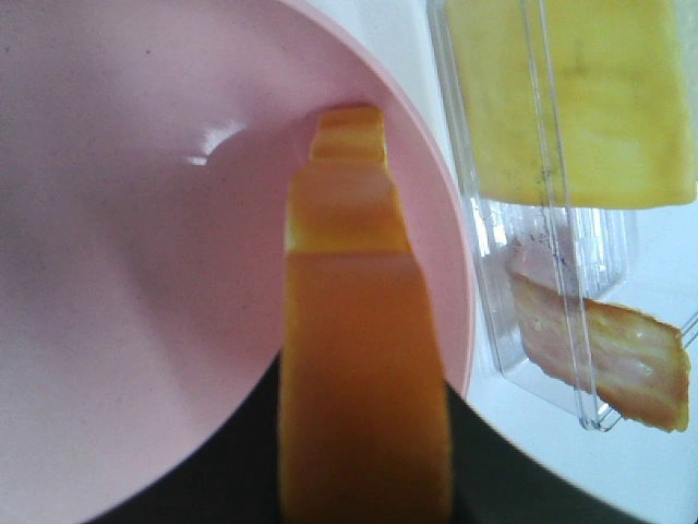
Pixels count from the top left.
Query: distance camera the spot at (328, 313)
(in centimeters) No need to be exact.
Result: 6 centimeters
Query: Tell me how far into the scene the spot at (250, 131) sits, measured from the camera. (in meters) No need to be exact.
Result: 0.17 meters
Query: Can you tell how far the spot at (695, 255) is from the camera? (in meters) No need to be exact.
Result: 0.32 meters
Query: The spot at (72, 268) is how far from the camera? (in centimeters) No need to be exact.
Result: 14 centimeters
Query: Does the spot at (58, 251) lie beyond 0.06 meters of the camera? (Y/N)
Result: Y
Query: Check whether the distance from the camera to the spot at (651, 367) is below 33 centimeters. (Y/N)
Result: Y
